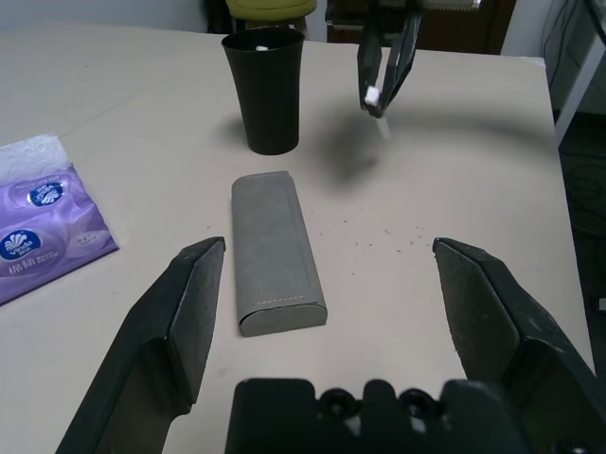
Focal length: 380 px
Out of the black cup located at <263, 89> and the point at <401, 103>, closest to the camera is the black cup located at <263, 89>.
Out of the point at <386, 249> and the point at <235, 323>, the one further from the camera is the point at <386, 249>.
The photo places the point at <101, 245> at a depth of 11.8 inches.
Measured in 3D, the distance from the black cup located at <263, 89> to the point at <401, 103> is 8.7 inches.
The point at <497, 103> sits 18.9 inches from the camera.
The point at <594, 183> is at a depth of 61.0 inches.
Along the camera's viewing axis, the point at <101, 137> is 18.2 inches out.
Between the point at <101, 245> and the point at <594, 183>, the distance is 73.9 inches.
